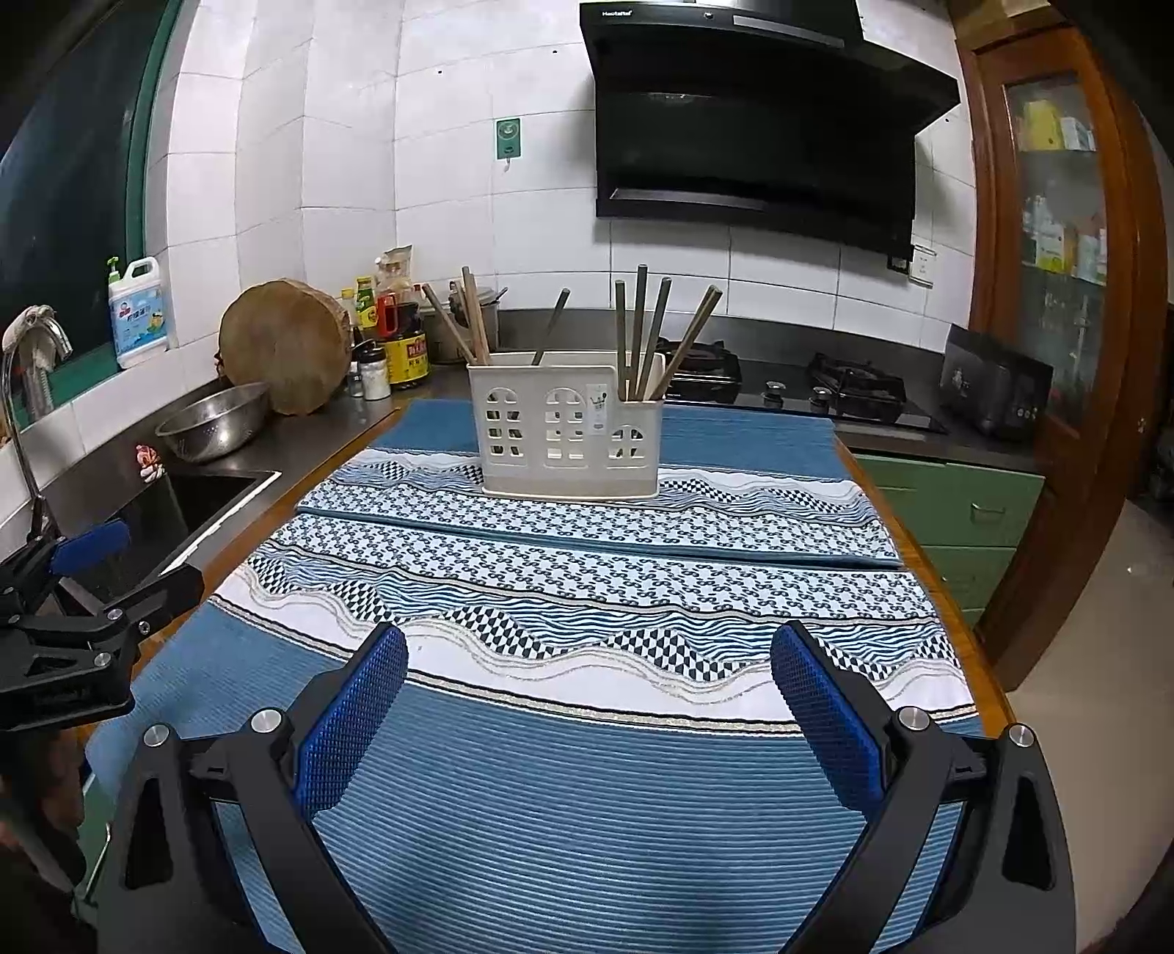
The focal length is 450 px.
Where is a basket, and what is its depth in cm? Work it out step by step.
Pixel: (556, 435)
Edge pixels: (475, 425), (660, 425)
Size in the image = 660 − 475 = 185 px
True size ≈ 18.7 cm
Depth = focal length × true size ÷ size in the image = 450 × 18.7 ÷ 185 = 45.5 cm
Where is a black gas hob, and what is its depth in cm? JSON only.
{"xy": [727, 382], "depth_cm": 93.1}
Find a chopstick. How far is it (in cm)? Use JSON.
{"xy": [711, 296], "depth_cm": 32.8}
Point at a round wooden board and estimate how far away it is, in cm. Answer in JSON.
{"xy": [283, 332], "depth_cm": 74.1}
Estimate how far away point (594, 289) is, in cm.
117.1
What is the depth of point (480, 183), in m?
1.036
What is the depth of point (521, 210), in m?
1.073
